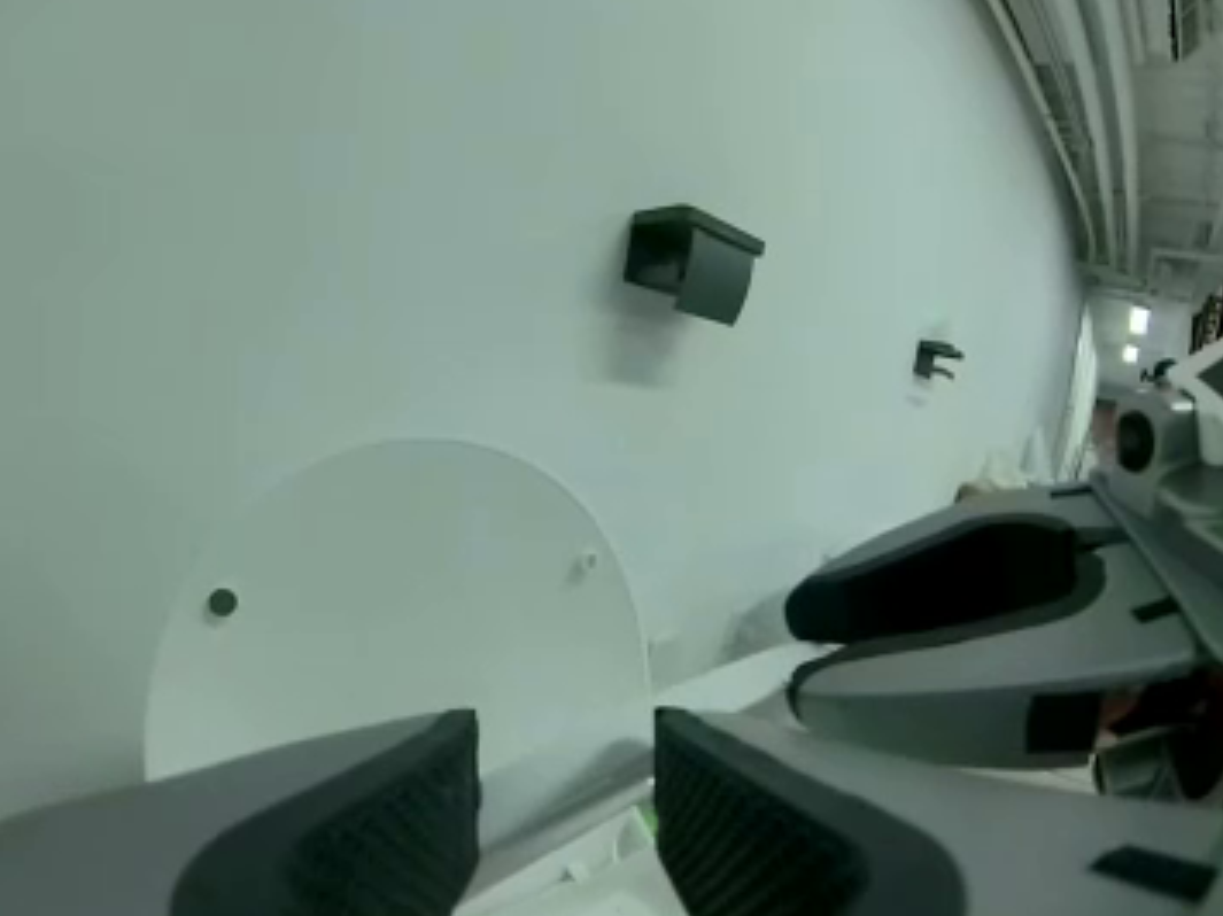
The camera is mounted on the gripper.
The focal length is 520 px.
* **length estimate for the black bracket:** 18.3 centimeters
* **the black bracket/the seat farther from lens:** the black bracket
